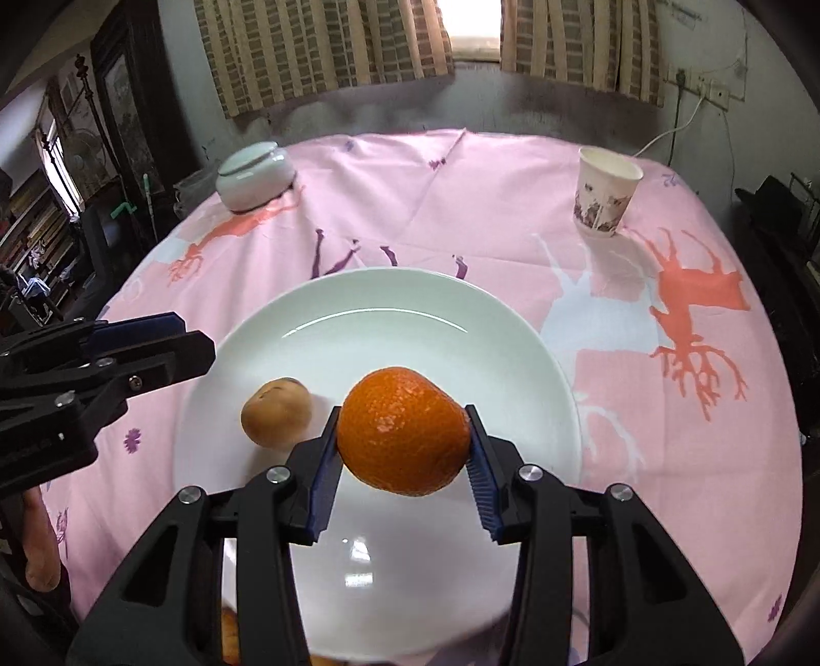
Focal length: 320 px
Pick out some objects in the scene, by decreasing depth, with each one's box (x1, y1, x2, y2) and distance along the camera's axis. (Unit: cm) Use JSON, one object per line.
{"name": "white ceramic jar", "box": [216, 141, 296, 213], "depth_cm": 40.2}
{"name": "paper cup", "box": [574, 147, 644, 236], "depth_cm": 22.5}
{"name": "small brown potato", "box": [240, 378, 312, 453], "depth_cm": 15.8}
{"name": "white plate", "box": [174, 268, 581, 660], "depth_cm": 13.5}

